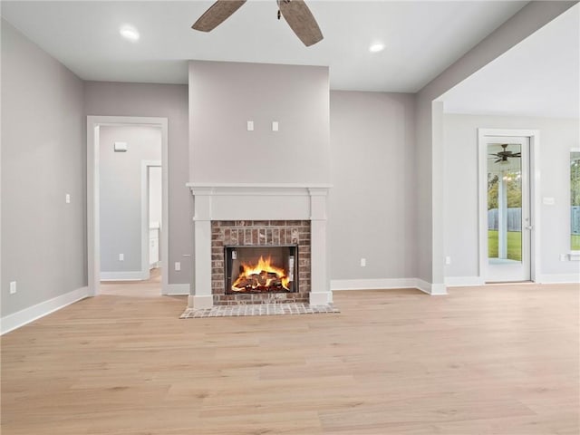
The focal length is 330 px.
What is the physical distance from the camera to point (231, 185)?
372 centimetres

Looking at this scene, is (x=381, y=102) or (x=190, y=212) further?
(x=381, y=102)

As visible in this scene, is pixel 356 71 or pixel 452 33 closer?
pixel 452 33

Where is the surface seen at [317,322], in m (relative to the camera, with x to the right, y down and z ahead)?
(0.27, 1.03, 3.27)

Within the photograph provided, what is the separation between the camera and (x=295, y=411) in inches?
68.8

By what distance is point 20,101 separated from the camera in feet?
10.6

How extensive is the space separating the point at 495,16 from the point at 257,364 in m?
3.52

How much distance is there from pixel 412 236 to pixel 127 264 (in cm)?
461

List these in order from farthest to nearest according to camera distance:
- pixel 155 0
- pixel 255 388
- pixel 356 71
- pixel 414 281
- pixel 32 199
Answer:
pixel 414 281, pixel 356 71, pixel 32 199, pixel 155 0, pixel 255 388

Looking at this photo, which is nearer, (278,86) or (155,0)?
(155,0)

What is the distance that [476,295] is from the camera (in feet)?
14.2

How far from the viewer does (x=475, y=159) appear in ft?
16.6

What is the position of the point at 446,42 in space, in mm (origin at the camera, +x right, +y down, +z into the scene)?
(1597, -1791, 3393)

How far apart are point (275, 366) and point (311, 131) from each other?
8.68 ft

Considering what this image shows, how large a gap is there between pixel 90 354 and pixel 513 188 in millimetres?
5928

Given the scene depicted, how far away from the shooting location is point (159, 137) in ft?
18.6

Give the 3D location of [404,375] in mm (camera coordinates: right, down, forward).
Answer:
(739, 1019, 2141)

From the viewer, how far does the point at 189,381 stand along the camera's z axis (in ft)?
6.81

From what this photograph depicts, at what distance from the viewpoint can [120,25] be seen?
3.12 m

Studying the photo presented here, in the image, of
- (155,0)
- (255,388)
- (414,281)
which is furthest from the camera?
(414,281)

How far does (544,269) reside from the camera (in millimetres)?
5215

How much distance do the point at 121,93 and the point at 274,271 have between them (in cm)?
311

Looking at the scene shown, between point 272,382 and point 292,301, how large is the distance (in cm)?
185
